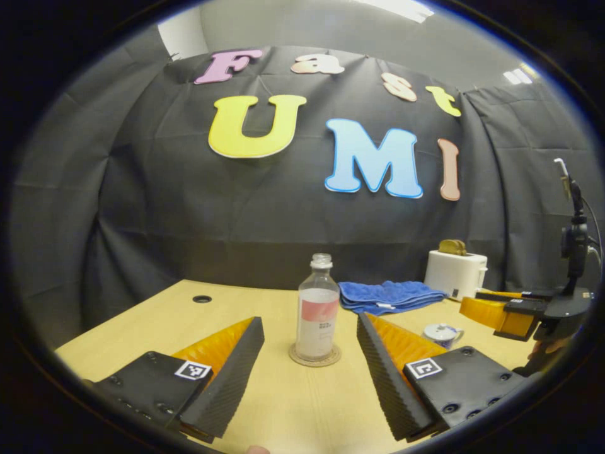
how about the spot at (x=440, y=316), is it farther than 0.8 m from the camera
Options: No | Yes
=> No
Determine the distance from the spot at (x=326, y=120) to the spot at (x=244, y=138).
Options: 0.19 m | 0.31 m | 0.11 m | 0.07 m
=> 0.31 m
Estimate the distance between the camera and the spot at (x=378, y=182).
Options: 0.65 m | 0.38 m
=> 0.65 m
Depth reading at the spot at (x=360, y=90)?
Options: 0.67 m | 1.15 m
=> 0.67 m
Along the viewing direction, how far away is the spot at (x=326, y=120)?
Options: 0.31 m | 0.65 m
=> 0.65 m
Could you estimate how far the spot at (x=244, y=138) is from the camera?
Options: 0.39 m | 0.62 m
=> 0.62 m
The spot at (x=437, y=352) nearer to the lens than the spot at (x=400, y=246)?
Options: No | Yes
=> Yes
